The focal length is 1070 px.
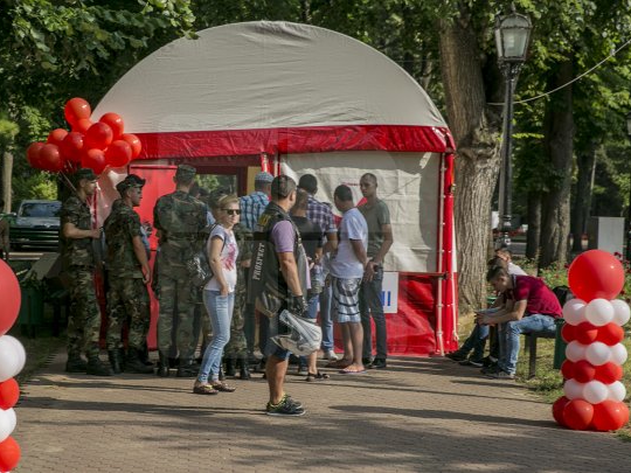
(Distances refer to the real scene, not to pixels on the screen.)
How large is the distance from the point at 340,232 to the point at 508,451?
405 centimetres

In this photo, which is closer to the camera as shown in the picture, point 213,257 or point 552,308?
point 213,257

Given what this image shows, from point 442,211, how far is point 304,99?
2157 millimetres

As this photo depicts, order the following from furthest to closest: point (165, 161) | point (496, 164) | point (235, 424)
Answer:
1. point (496, 164)
2. point (165, 161)
3. point (235, 424)

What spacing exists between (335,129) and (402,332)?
2616 mm

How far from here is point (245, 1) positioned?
19.8 m

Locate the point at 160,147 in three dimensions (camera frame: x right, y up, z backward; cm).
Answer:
(-187, 107, -1284)

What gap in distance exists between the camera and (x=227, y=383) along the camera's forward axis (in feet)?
35.0

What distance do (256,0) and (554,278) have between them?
774 centimetres

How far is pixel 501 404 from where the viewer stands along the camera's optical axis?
9.89 meters

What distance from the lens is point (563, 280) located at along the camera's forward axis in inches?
799

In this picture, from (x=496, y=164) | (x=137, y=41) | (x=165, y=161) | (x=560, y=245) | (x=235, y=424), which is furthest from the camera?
(x=560, y=245)

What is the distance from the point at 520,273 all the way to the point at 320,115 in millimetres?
3115

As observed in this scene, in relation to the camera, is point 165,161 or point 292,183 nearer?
point 292,183

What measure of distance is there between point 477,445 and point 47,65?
16.5ft

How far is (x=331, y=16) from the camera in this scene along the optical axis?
72.1 feet

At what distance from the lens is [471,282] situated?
52.1ft

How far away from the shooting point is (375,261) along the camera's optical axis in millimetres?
11917

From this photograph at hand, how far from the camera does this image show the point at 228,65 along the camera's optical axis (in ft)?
43.3

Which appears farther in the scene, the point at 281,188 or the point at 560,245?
the point at 560,245

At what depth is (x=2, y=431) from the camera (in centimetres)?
540

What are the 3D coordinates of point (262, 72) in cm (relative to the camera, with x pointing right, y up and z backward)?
(-65, 201, -1312)

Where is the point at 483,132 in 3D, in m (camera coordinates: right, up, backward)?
(2.44, 1.52, -15.67)
